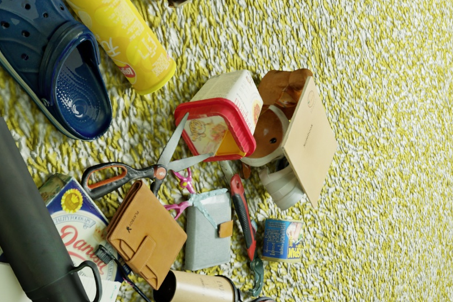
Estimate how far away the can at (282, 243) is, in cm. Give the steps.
Edges: (281, 219), (281, 261)
Real span: about 8.3 cm
Span in pixels = 261 - 219 = 42 px
Focal length: about 510 px
Depth = focal length * real span / span in pixels = 510 * 8.3 / 42 = 100.8 cm
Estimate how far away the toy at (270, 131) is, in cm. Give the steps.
Edges: (297, 69), (246, 178)
Real span: about 21.5 cm
Span in pixels = sqrt((297 - 246)^2 + (178 - 69)^2) = 120 px
Depth = focal length * real span / span in pixels = 510 * 21.5 / 120 = 91.4 cm
